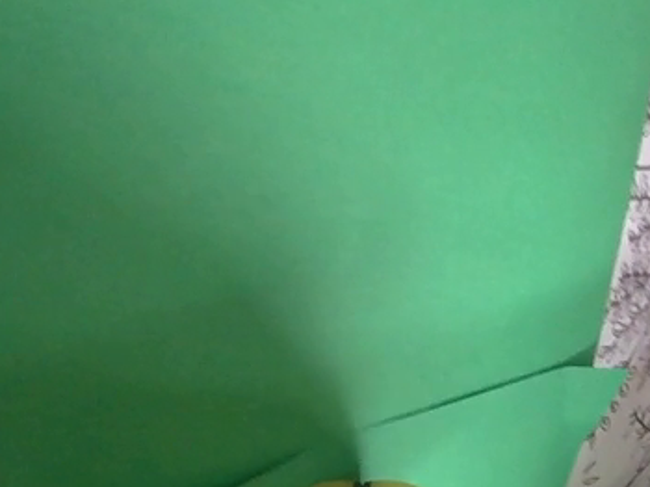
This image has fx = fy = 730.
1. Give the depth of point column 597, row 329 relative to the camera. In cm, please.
Depth: 12.3 cm.
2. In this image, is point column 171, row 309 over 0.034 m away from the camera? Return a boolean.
True
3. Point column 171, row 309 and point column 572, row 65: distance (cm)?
Best guess: 6.2 cm.
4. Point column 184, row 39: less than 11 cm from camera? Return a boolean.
True
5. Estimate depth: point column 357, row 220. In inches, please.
The camera is 3.1 in from point column 357, row 220.
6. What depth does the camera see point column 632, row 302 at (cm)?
12.9 cm.
